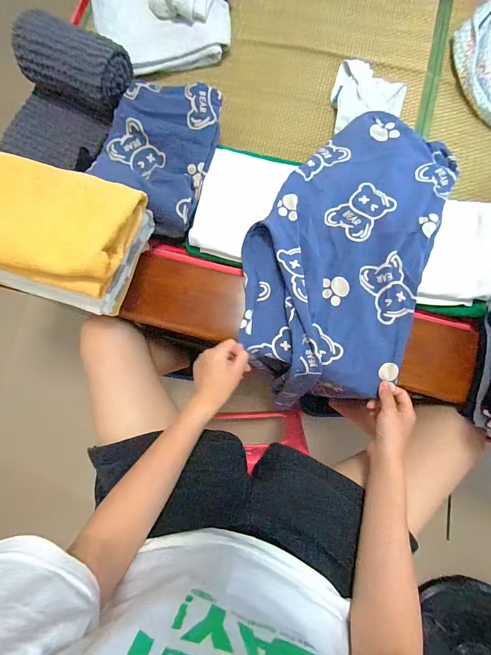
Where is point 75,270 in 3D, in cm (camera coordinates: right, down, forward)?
(-21.7, -7.3, 40.4)

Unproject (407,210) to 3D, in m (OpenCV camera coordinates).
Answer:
(0.261, -0.189, 0.512)

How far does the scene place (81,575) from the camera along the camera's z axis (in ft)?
0.945

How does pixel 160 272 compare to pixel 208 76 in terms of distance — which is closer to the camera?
pixel 160 272

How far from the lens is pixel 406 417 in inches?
18.25

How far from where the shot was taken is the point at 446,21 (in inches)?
25.30

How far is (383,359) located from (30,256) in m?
0.521

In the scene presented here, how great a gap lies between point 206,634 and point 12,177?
56.7cm

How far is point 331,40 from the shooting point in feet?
2.137

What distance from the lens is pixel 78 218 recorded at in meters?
0.426

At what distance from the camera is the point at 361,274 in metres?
0.513

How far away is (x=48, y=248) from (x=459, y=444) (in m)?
0.631

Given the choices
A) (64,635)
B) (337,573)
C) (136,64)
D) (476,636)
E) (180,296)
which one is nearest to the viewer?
(64,635)

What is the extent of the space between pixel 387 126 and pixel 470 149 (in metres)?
0.204

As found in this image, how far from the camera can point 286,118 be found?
0.633 meters

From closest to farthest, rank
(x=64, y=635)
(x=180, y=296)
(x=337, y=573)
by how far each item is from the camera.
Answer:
(x=64, y=635)
(x=337, y=573)
(x=180, y=296)

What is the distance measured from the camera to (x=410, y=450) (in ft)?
1.466

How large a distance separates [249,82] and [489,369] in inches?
27.14

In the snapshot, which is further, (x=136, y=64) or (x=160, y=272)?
(x=136, y=64)

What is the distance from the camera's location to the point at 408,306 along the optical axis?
49.8cm

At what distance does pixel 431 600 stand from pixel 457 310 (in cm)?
94.0

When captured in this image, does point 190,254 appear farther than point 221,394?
Yes

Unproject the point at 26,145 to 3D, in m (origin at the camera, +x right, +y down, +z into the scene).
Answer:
(-0.426, -0.353, 0.616)
